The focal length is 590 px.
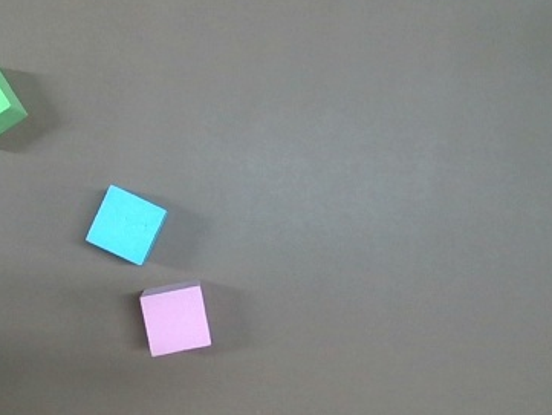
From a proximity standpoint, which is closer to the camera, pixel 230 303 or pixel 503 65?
pixel 230 303

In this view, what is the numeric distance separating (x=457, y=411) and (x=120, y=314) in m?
0.38

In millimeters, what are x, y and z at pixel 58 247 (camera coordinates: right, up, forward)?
(-230, -42, 606)

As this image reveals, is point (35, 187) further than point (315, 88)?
No

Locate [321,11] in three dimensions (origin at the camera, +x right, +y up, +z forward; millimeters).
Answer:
(47, 205, 648)

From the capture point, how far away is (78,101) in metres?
0.61

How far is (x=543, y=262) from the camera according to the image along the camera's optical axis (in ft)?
2.20

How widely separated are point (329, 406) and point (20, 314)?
0.35 meters

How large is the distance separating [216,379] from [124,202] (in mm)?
216

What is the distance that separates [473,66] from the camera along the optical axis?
2.184 feet

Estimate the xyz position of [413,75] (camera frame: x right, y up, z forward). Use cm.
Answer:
(14.5, 13.9, 65.7)

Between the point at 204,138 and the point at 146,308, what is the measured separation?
0.19m

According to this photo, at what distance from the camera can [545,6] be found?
0.68 m

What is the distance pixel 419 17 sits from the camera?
660 millimetres

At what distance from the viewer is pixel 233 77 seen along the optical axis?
0.63 m

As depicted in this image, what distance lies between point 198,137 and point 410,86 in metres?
0.23

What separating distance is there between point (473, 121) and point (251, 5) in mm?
267

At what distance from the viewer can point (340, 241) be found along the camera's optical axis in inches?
25.30

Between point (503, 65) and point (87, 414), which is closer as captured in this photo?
point (87, 414)

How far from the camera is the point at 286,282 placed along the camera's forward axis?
635 mm

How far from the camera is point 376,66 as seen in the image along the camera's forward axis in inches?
25.71
